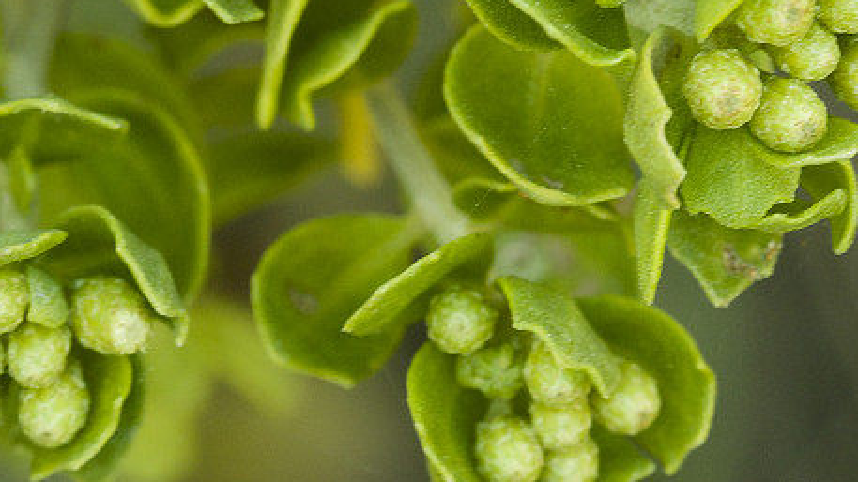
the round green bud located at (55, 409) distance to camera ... 14.6 centimeters.
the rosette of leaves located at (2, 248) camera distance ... 14.3 centimeters.
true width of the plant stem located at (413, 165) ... 0.3 centimeters.
